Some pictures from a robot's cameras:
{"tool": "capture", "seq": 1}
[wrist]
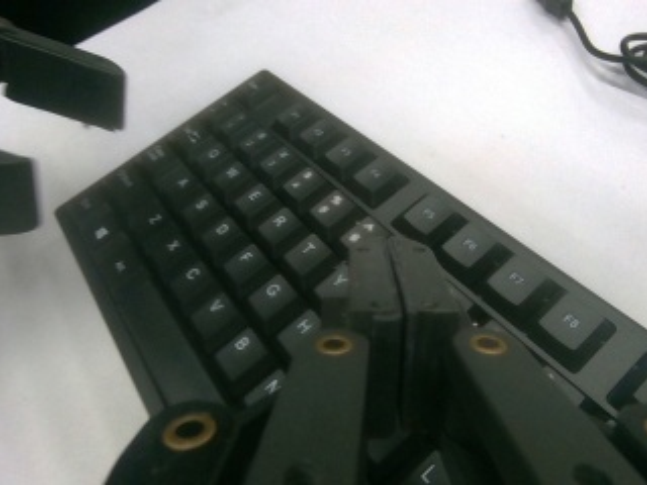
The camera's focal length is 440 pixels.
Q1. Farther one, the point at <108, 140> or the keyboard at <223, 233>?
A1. the point at <108, 140>

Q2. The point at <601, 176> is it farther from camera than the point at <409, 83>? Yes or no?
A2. no

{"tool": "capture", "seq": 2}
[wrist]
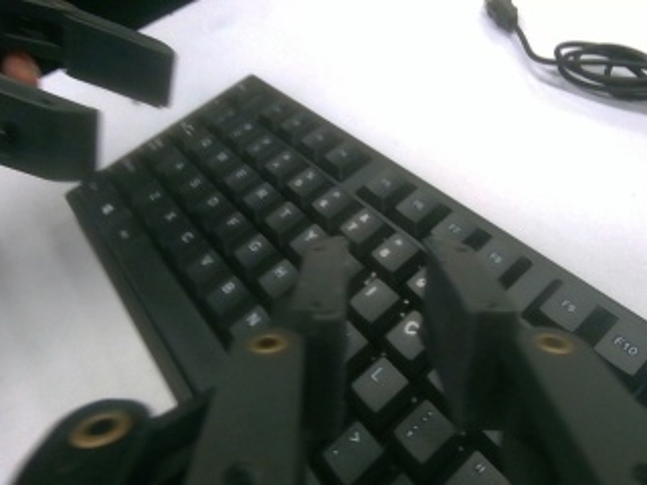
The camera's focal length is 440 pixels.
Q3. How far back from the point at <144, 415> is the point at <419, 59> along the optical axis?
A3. 21.7 centimetres

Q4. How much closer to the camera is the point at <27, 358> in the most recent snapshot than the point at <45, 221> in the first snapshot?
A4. 3.5 centimetres

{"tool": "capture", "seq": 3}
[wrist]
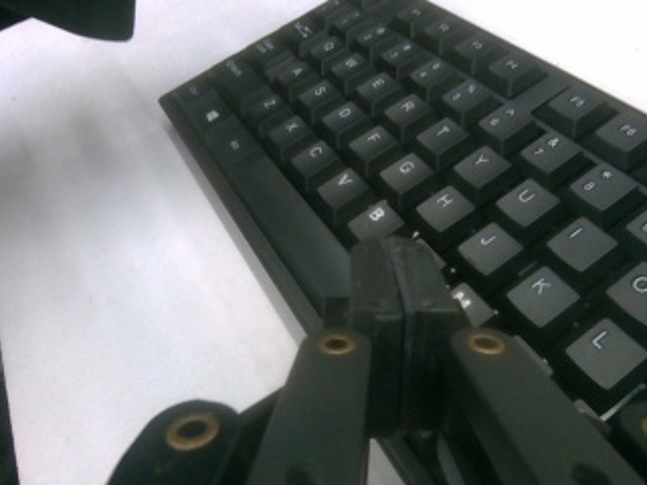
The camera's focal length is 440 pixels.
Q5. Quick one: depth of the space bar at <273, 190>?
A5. 15.5 centimetres

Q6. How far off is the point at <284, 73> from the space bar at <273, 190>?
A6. 6.4 centimetres

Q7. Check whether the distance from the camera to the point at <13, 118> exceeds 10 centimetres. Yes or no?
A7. yes

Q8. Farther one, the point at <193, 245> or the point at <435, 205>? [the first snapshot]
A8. the point at <193, 245>

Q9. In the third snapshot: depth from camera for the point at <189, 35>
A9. 26.8 centimetres

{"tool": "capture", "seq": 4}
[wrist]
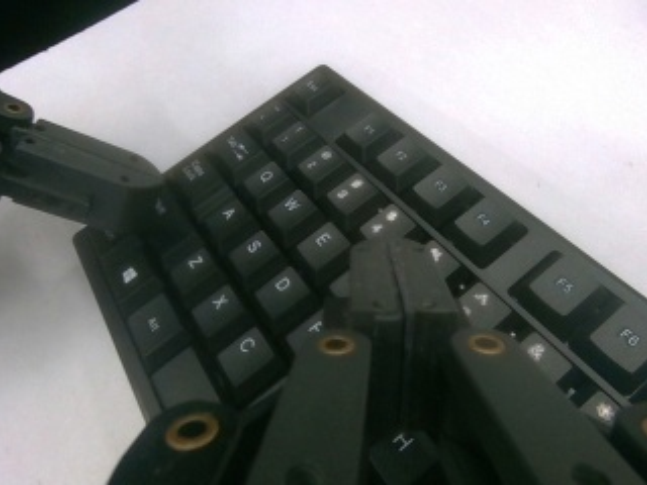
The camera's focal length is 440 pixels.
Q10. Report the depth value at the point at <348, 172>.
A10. 15.5 centimetres

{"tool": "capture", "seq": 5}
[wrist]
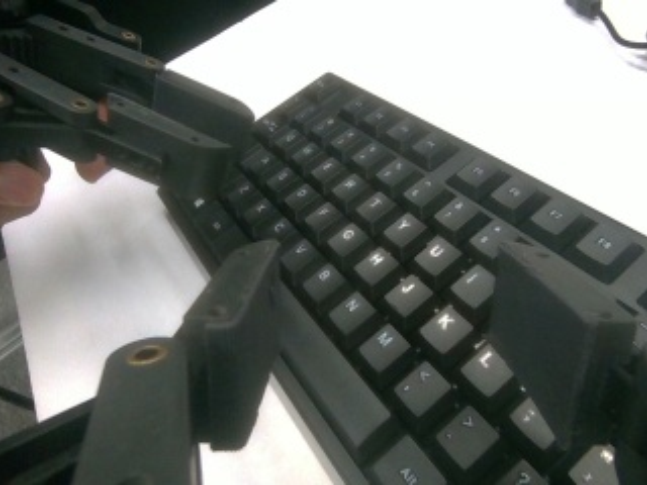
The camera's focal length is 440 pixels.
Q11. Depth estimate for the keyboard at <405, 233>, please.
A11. 17.3 centimetres

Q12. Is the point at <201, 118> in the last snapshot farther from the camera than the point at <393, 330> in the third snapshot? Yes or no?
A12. yes

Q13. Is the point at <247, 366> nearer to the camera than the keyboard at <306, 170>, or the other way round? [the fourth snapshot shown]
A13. the point at <247, 366>

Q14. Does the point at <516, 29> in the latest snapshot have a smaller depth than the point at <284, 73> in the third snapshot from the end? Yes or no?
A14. no

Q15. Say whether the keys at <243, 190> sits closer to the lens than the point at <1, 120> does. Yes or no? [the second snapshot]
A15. no

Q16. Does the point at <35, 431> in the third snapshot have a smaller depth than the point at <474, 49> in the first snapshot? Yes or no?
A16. yes

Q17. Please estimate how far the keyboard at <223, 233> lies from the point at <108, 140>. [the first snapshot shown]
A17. 14.0 centimetres

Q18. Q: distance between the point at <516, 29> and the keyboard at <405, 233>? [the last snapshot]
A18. 19.8 centimetres

